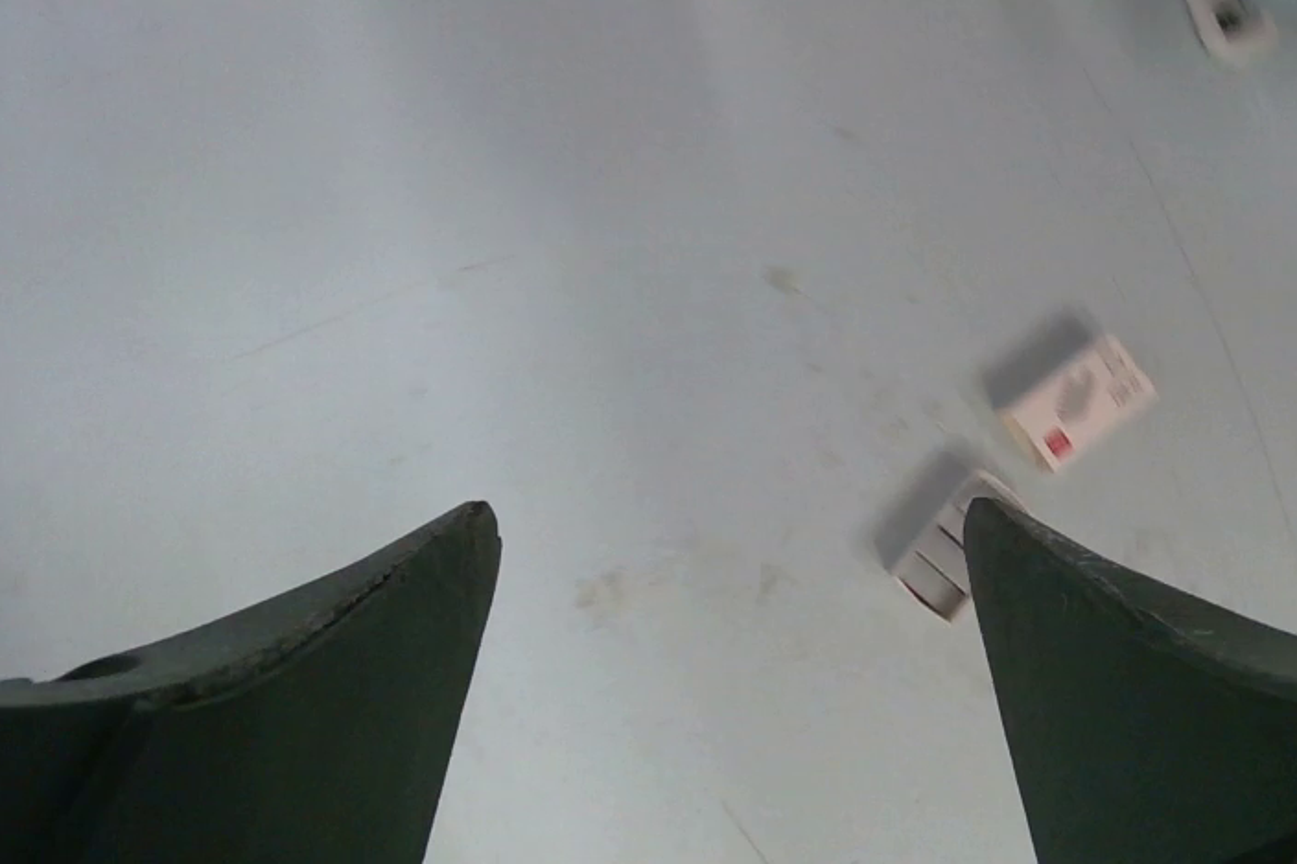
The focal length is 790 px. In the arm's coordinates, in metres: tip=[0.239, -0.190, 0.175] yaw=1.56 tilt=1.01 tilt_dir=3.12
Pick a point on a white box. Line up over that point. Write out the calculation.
White box: pixel (1091, 395)
Spot straight below the gripper: (726, 523)
Error right in the image ≈ 0.144 m
Error up in the image ≈ 0.051 m
Image right, in the arm's axes = (cos(yaw), sin(yaw)) = (cos(1.56), sin(1.56)) = (0.011, 1.000)
Image up, in the arm's axes = (-sin(yaw), cos(yaw)) = (-1.000, 0.011)
Move = error right × image right + error up × image up = 0.144 × (0.011, 1.000) + 0.051 × (-1.000, 0.011) = (-0.049, 0.145) m
Goal = tip + move = (0.239, -0.190) + (-0.049, 0.145) = (0.190, -0.045) m
Length of the move = √((-0.049)² + 0.145²) = 0.153 m
Lined up before moving (within 0.02 m)? 0.153 ≥ 0.02, so no
